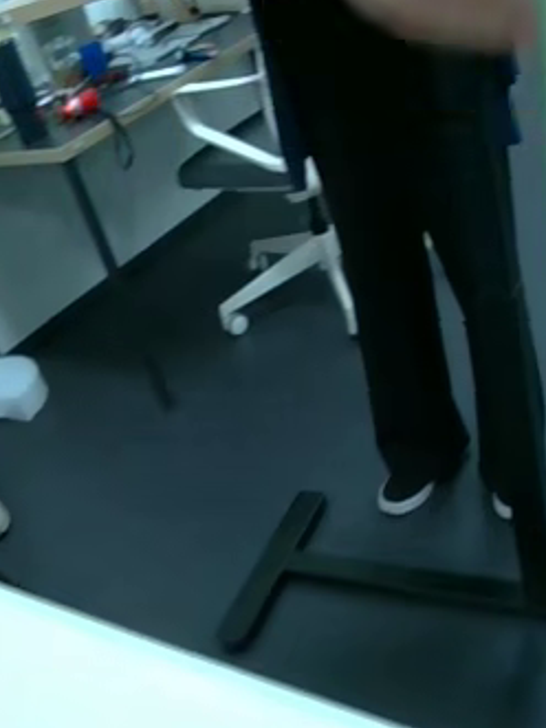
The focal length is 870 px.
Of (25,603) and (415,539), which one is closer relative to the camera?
(25,603)

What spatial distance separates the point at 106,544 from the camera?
1841 millimetres

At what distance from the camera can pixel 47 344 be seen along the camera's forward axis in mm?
2797

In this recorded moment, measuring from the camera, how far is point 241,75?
2.314m

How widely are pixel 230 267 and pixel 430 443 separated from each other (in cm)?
135.9

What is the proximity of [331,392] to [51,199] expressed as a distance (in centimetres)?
125.3

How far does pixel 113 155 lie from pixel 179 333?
2.440 ft

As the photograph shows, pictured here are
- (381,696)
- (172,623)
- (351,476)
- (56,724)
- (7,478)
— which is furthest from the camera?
(7,478)

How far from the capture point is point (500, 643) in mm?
1358

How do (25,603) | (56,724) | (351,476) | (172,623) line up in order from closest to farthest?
(56,724) → (25,603) → (172,623) → (351,476)

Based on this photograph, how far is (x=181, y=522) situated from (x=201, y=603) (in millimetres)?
257

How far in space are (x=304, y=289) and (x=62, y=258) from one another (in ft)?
2.753

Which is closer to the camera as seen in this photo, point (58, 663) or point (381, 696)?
point (58, 663)

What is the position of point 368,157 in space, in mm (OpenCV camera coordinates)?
(142, -310, 1323)

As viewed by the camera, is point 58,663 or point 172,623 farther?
point 172,623

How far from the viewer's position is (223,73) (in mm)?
2256

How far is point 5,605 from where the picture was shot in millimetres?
608

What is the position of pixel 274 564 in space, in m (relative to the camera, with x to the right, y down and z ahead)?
(0.001, 0.376, 1.614)

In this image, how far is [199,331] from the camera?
2.556 meters

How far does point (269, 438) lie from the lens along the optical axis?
1999 mm

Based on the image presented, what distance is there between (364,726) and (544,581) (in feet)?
3.200

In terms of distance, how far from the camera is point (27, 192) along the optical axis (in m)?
2.696

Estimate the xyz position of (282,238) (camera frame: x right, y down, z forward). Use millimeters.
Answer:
(28, -400, 2797)
